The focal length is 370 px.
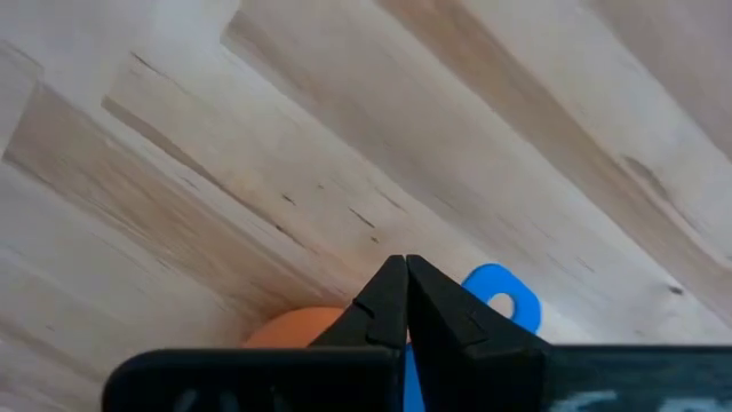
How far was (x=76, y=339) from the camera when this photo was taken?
0.175 m

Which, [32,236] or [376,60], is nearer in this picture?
[376,60]

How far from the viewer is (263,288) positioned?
16.4 centimetres

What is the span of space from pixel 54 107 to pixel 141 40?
1.72 inches

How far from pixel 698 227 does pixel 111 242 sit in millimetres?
245

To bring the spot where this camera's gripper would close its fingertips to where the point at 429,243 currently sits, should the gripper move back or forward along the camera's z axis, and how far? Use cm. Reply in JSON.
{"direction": "forward", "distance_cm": 4.6}

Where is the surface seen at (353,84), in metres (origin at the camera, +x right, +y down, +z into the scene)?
(-0.007, -0.044, 0.132)

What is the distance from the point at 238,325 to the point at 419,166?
110 mm

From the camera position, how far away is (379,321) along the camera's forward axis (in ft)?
0.217

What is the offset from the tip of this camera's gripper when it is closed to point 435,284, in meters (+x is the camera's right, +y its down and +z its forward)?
(0.003, -0.001, -0.025)

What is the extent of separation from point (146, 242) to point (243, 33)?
95 millimetres

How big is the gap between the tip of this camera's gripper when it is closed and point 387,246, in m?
0.047

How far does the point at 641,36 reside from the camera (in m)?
0.126

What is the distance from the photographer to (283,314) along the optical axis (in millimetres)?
168

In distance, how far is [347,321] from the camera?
2.61 inches

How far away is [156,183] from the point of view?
0.146 meters

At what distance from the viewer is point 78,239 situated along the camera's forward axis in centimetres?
15.5

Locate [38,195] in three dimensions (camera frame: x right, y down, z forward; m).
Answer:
(-0.136, -0.005, 0.148)

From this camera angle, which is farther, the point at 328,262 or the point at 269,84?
the point at 328,262

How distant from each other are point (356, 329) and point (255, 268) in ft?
0.354

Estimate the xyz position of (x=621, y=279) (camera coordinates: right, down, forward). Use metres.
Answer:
(0.109, 0.032, 0.161)

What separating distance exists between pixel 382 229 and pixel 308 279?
4.0 centimetres

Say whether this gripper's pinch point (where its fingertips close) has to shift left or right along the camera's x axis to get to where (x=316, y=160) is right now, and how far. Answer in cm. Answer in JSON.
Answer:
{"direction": "left", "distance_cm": 3.3}

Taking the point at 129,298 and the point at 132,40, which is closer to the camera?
the point at 132,40

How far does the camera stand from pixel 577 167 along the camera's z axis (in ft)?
0.468
